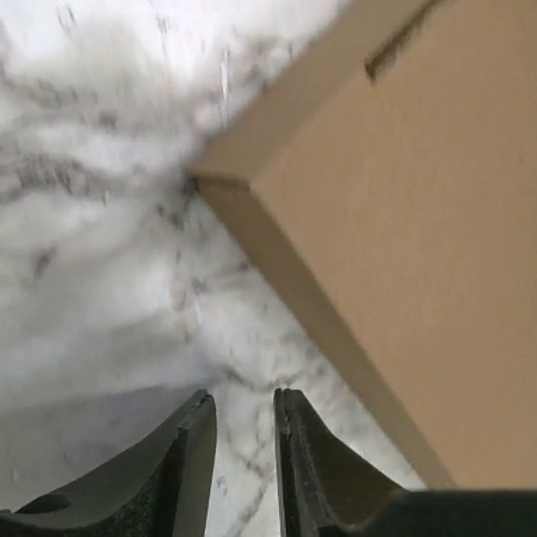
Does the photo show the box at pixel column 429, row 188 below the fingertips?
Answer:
no
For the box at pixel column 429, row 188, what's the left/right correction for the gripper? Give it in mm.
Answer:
49 millimetres to the right
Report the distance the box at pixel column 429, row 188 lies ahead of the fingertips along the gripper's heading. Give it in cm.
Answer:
4.0 centimetres
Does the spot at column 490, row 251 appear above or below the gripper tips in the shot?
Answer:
above
